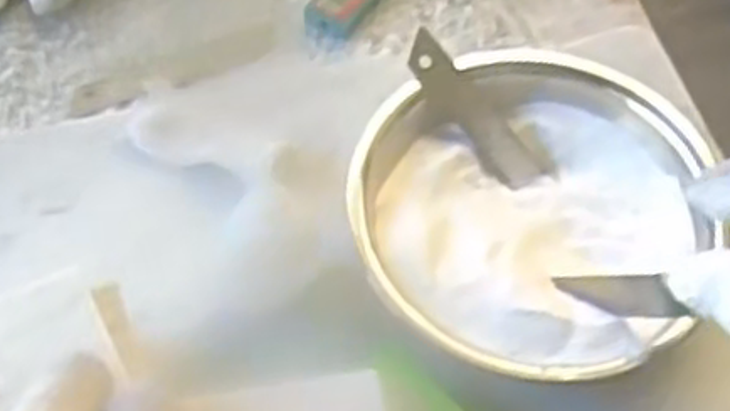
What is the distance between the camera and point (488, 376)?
42.1cm

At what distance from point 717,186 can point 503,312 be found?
0.320 ft

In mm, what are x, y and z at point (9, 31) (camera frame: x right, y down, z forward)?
(-172, -84, 559)

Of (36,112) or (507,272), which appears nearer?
(507,272)

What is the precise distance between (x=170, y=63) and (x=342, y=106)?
0.296 feet

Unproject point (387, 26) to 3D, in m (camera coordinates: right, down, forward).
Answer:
(0.011, -0.088, 0.568)

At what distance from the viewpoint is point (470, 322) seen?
1.419 ft

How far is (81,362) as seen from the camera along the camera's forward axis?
35.1 centimetres

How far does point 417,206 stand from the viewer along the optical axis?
0.470m

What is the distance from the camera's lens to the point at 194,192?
0.498m

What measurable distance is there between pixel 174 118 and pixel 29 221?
80 mm

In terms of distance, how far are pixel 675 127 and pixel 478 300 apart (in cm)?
12.2

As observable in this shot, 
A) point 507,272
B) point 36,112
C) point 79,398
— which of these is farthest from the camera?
point 36,112

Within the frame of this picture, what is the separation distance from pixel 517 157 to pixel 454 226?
51 millimetres

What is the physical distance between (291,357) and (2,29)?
24.1cm

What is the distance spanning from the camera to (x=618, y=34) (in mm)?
565

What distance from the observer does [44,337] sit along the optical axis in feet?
1.224

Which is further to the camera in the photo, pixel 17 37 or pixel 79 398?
pixel 17 37

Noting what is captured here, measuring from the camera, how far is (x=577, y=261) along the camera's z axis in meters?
0.469

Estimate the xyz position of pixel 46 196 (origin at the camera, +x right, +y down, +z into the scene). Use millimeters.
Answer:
(-138, -4, 501)

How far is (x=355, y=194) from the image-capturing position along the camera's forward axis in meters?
0.454

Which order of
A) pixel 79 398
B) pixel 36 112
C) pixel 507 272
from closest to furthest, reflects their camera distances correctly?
1. pixel 79 398
2. pixel 507 272
3. pixel 36 112
